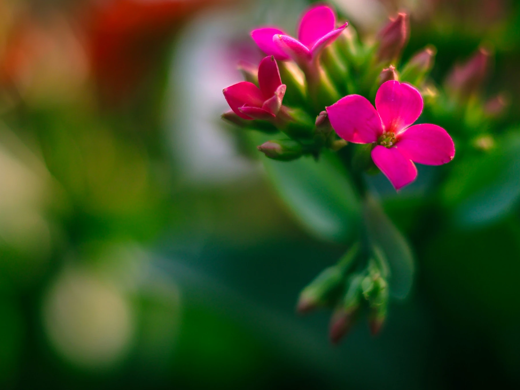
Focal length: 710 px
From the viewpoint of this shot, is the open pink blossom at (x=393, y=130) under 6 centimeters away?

no

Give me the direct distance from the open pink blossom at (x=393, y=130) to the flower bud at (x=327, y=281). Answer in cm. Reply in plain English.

Estimated: 2.1 centimeters.

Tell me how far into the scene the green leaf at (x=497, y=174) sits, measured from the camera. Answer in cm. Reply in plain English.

Roughly 9.5 centimeters.

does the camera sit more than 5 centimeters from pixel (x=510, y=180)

yes

